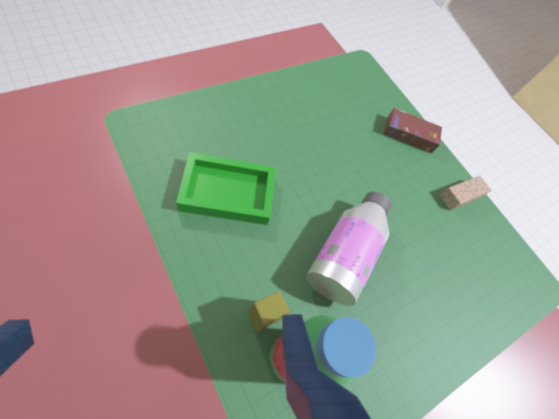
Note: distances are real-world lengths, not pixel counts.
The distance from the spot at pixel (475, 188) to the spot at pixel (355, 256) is 0.210 meters.
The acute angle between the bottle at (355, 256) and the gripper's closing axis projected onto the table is 57 degrees.
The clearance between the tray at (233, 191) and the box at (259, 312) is 0.081 meters.
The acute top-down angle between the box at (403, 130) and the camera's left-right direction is 19 degrees.
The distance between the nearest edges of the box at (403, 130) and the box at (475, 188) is 0.056 meters.
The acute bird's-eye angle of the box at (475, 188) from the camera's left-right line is 25 degrees.
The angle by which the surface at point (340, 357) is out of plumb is 90 degrees.
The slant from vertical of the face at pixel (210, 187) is 90 degrees.
